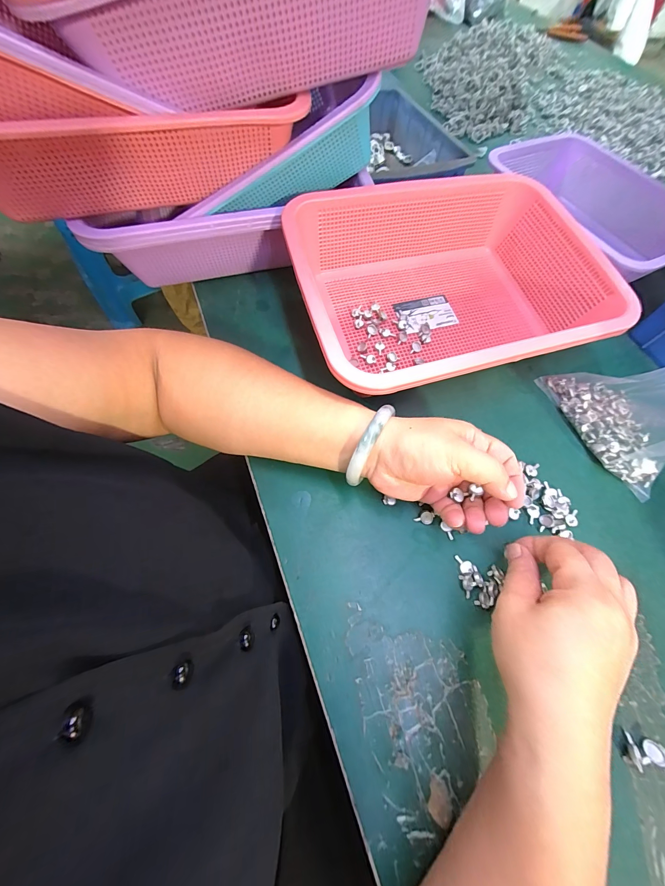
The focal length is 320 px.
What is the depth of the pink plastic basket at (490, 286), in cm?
33.1
